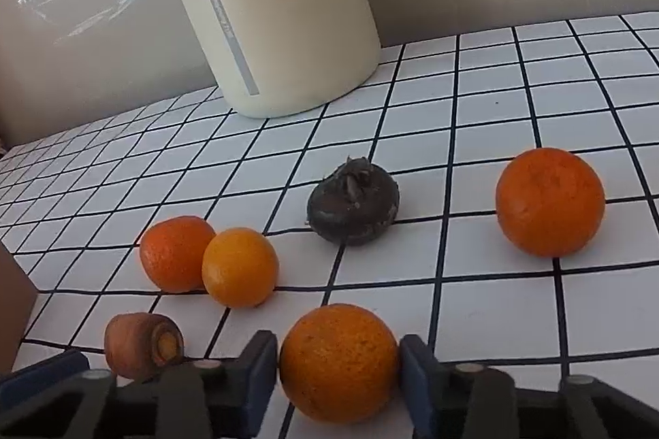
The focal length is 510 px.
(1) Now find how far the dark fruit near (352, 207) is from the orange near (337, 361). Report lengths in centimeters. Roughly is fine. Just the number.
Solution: 11
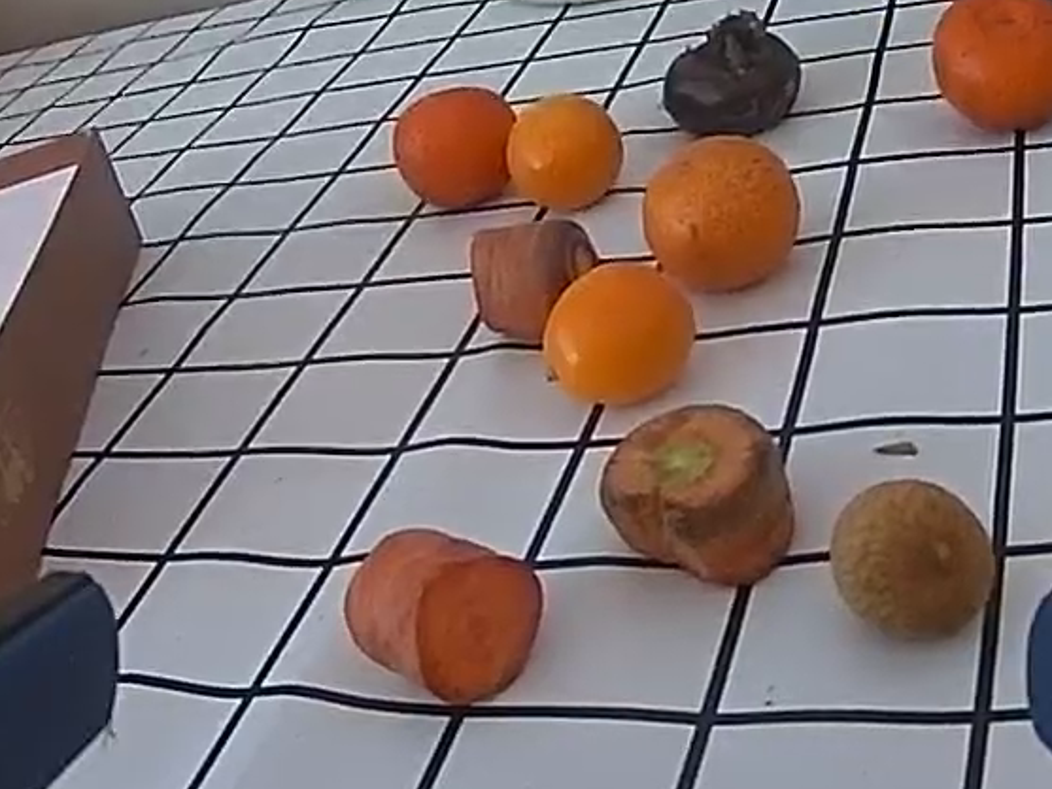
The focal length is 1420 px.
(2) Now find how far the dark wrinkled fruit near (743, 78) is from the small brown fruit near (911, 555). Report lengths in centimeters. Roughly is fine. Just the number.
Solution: 22
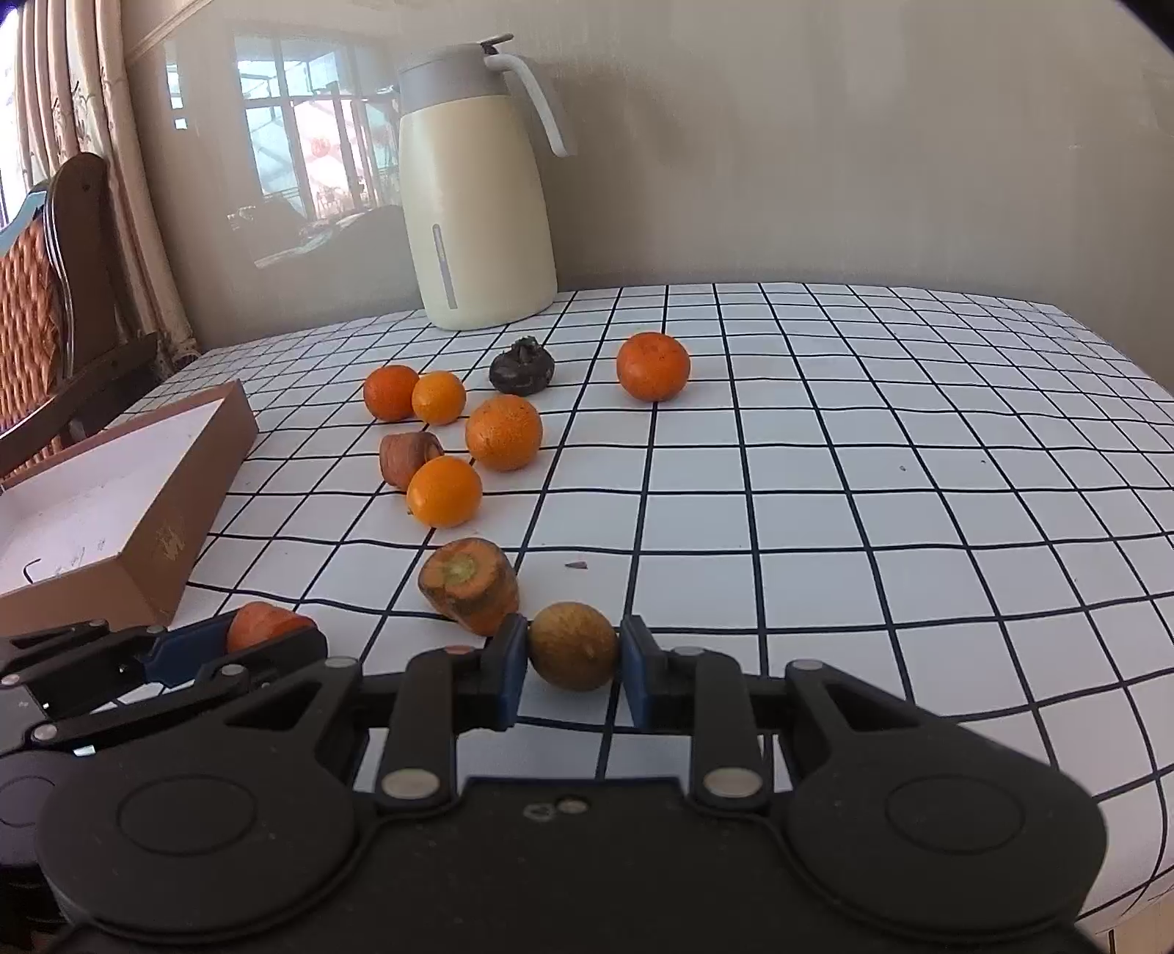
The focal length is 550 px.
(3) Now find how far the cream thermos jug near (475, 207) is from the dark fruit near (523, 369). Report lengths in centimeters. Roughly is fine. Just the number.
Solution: 19
